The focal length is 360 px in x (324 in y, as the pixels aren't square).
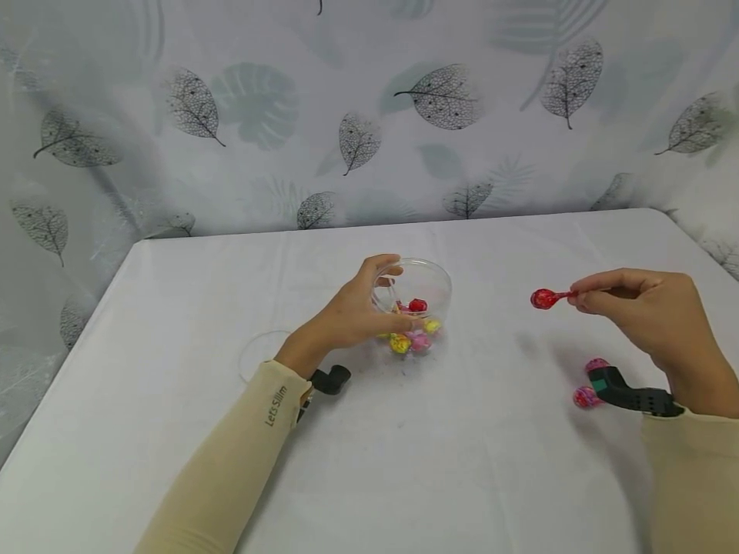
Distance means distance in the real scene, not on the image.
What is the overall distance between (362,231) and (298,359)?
0.380 m

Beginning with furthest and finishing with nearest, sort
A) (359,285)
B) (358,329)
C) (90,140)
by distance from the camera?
(90,140), (359,285), (358,329)

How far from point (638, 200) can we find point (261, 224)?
2.464 ft

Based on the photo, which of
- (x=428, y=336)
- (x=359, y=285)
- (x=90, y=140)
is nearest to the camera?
(x=359, y=285)

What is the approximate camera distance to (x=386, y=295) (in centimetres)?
50.4

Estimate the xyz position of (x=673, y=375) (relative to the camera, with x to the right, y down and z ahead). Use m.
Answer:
(0.264, 0.095, 0.327)

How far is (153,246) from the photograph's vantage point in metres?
0.690

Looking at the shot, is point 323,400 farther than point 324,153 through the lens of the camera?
No

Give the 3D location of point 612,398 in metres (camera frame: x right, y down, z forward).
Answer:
(0.227, 0.126, 0.350)

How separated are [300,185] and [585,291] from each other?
505mm

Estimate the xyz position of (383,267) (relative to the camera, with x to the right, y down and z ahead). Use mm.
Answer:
(17, -14, 458)

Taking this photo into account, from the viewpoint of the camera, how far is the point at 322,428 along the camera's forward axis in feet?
1.415

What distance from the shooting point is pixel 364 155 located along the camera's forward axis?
24.76 inches

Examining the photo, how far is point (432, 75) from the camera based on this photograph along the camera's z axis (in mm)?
543

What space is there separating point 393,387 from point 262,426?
177 millimetres

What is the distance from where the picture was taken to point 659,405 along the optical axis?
0.327 metres

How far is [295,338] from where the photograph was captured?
0.408 meters

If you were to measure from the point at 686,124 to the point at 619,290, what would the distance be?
453mm

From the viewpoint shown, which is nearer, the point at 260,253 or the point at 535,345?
the point at 535,345

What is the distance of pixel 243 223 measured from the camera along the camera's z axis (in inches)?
28.34

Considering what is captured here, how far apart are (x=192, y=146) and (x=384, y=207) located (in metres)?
0.363

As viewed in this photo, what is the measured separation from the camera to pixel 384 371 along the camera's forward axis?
1.586 feet
